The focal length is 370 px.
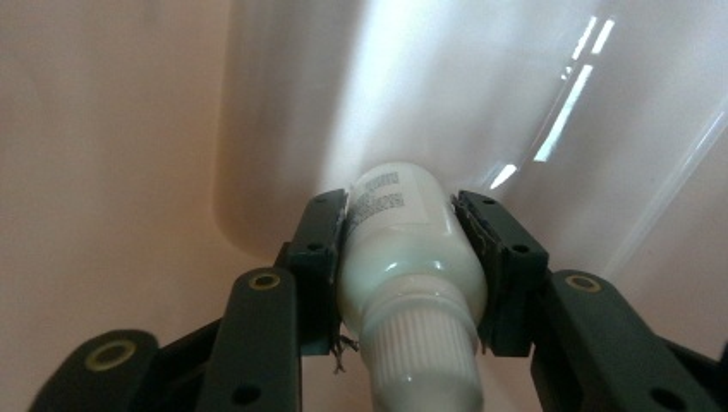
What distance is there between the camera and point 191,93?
0.377ft

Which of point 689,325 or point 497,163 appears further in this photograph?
point 689,325

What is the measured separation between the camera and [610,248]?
12.7 cm

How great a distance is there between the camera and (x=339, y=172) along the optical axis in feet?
0.400

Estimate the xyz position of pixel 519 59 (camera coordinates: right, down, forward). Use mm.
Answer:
(43, -41, 103)

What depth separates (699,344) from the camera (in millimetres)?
142

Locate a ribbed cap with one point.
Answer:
(423,351)

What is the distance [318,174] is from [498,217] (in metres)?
0.061

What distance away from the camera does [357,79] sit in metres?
0.109

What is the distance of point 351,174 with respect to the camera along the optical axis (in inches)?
4.66

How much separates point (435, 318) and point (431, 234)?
1.8cm

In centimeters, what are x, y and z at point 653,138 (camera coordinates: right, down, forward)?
(8.6, -2.0, 11.0)

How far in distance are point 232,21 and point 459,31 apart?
0.064 meters

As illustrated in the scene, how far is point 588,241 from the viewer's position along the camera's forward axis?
12.7 cm

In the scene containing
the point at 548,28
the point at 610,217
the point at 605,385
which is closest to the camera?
the point at 605,385

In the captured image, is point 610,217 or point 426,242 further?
point 610,217

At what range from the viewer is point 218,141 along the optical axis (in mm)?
122
